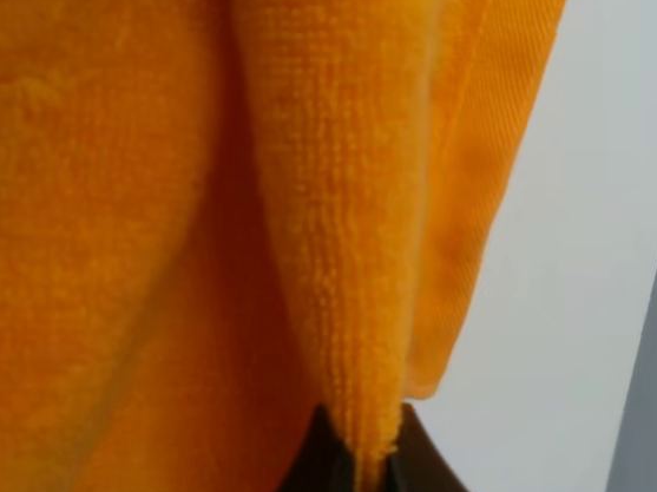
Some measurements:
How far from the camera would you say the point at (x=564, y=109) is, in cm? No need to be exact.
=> Around 24 cm.
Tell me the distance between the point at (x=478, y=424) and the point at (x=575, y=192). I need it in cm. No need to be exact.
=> ~10 cm
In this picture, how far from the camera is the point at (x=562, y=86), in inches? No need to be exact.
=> 9 in or so.
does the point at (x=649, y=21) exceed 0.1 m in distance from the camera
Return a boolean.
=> true
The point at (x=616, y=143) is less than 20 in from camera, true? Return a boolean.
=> true
